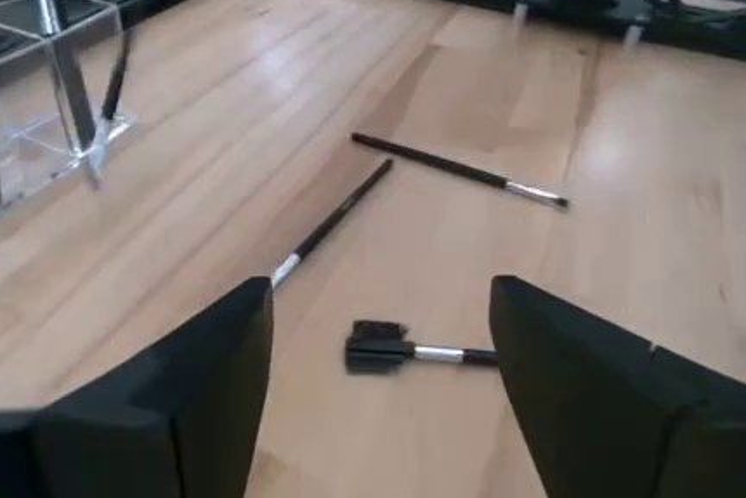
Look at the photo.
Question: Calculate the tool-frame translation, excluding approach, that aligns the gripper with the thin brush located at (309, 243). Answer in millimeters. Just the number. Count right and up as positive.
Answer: (-24, -62)

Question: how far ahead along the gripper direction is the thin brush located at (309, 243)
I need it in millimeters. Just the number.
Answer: 173

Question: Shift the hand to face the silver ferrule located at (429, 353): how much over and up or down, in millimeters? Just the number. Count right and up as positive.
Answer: (30, -87)

